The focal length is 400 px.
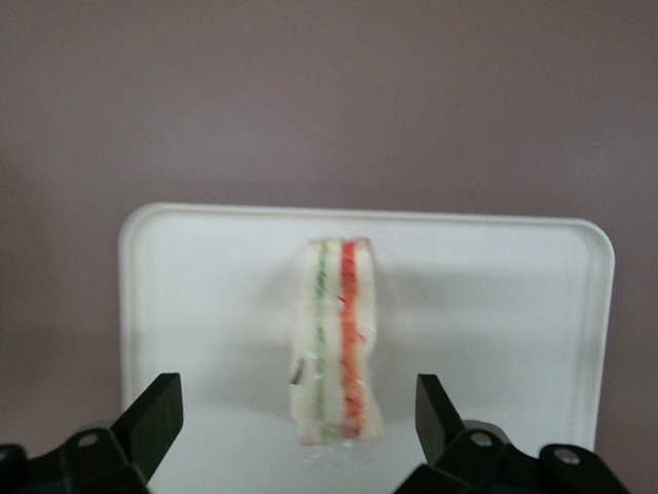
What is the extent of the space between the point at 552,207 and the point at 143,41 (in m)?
0.342

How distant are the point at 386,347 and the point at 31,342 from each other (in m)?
0.286

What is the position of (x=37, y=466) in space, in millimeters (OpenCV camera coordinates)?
(-75, 55, 102)

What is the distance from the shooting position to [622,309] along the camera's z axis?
326 mm

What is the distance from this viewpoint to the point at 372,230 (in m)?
0.315

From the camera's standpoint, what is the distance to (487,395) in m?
0.329

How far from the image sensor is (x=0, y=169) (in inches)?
12.06

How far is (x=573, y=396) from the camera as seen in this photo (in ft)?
1.086

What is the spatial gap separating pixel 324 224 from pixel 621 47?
266mm

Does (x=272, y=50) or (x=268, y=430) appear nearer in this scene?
(x=272, y=50)

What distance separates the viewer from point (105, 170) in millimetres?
308

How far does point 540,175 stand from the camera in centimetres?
31.4

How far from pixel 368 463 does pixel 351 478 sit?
1.9 cm

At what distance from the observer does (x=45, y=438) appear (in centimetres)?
32.7

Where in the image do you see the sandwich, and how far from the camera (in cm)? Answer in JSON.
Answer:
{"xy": [339, 345], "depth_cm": 29.8}

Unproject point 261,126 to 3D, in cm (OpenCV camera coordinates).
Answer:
(-5.4, -9.7, 30.7)

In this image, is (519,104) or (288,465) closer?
(519,104)
